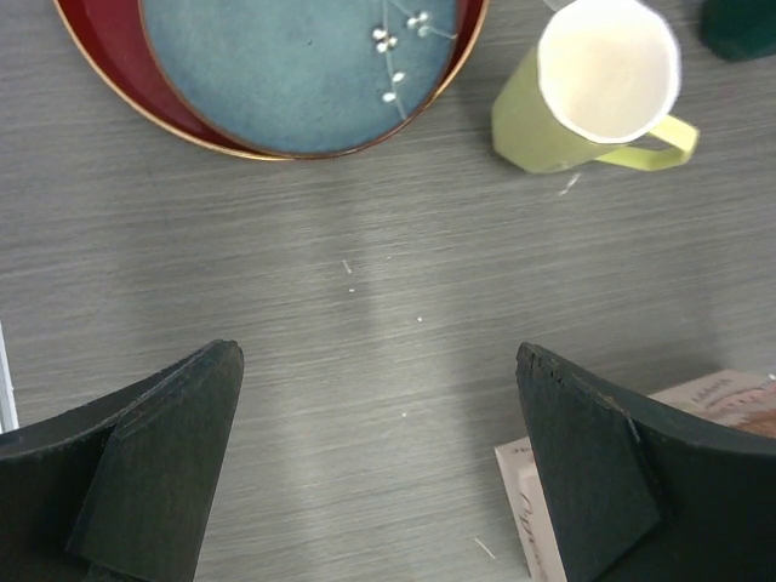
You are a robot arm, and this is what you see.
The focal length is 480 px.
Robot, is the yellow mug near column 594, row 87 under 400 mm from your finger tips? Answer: yes
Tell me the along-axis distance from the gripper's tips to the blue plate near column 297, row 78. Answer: 24.8 cm
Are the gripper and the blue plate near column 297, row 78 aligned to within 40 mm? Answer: no
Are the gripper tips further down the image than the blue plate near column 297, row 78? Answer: yes
